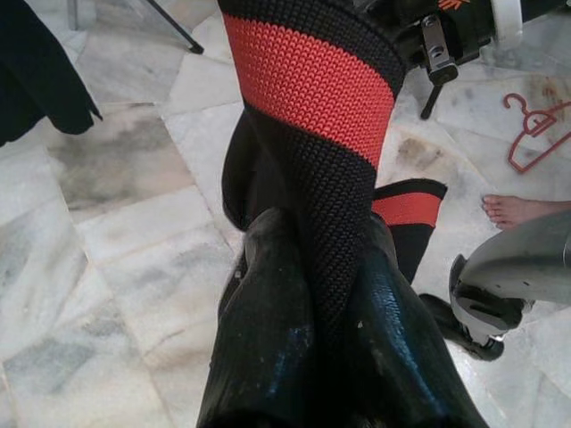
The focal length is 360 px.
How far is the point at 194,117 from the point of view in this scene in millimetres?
941

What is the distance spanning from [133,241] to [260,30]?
2.785 feet

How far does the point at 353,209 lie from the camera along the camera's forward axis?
6.1 centimetres

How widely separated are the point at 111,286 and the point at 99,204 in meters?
0.208

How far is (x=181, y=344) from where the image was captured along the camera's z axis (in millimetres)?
744

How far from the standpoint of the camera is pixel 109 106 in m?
0.960

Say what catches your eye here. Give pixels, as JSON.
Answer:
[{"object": "red hanger", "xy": [535, 130]}]

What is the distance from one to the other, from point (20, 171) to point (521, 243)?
1073mm

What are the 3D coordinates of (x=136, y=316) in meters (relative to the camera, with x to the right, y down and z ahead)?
(-0.322, 0.218, 0.767)

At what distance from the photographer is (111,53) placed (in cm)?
102.4

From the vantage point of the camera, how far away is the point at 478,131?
0.913 metres

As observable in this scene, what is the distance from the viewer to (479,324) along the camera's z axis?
46.5cm

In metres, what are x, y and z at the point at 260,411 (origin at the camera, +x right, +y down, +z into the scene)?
(-0.005, 0.039, 0.070)

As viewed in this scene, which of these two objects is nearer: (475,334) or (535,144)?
(475,334)

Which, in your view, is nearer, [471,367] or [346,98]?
[346,98]

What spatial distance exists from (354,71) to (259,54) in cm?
1.7

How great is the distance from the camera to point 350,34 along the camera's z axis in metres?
0.058

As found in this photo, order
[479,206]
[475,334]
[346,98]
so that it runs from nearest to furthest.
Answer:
1. [346,98]
2. [475,334]
3. [479,206]
